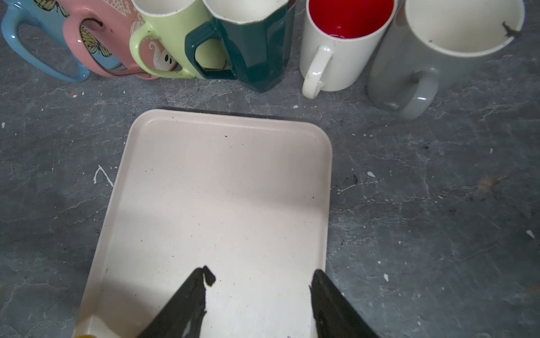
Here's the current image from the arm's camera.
**Question:** If the grey mug at x=436, y=58 were exchanged with the pink mug at x=111, y=19, would the grey mug at x=436, y=58 have to travel rightward in the camera's view?
**Answer:** No

**Question:** If someone blew on the grey mug at x=436, y=58 from the side facing away from the middle of the photo, which way would it drift in the image, left or right?
**Answer:** Left

**Question:** Which side of the pink mug at x=111, y=19 needs a block so the handle at x=205, y=32 can't slide sideways into it, right or left, from the camera's view?
**Answer:** Right

**Question:** In the camera's view, would moving the gripper a little to the right bring it sideways nearer to the handle at x=205, y=32?
**Answer:** No

